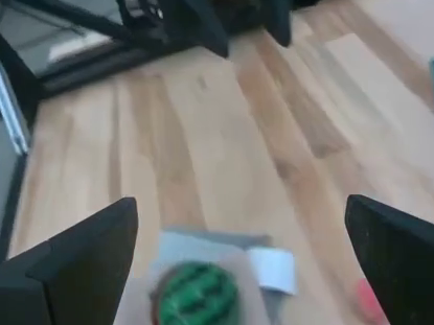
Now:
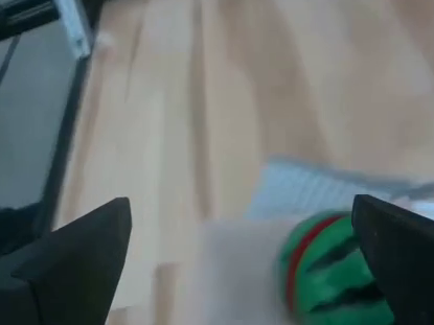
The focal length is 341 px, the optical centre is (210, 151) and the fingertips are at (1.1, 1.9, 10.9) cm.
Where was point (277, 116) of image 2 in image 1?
[172, 196]
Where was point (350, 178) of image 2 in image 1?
[217, 237]
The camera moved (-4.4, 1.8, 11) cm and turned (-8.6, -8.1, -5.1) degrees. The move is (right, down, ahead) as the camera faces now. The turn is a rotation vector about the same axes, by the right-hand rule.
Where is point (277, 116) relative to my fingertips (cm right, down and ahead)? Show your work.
Match in image 1: (172, 196)
Lens distortion: small
Corrected for the turn = (172, 196) rotated by (8.6, 8.1, 5.1) degrees = (219, 143)
Shift in x = 219 - 277 = -58 px
Pixels from centre = 219 - 210 = 9 px
Depth = (focal length * move right - pixels from centre * move ahead) / shift = (341 * (-4.4) - 9 * 11) / (-58) = (-1500.4 - 99) / (-58) = -1599.4 / (-58) = 27.6 cm
Right of the camera = (x - centre x) * depth / focal length = (277 - 210) * 27.6 / 341 = 5.4 cm
Down from the camera = (y - centre y) * depth / focal length = (116 - 151) * 27.6 / 341 = -2.8 cm
From the fingertips = (right, down, depth) - fingertips = (5.4, -2.8, 27.6) - (1.1, 1.9, 10.9) = (4.3, -4.7, 16.7) cm
Would closing now pinch that exact spot? no
